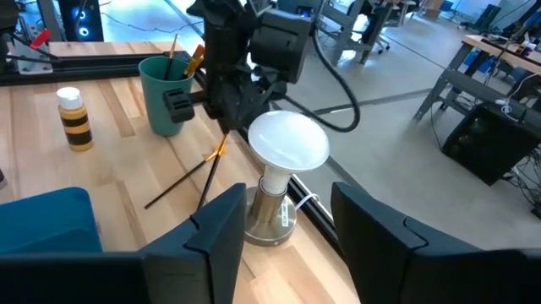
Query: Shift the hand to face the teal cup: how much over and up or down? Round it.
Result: Left 21 cm / up 3 cm.
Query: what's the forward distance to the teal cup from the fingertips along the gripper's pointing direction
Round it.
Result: 39 cm.
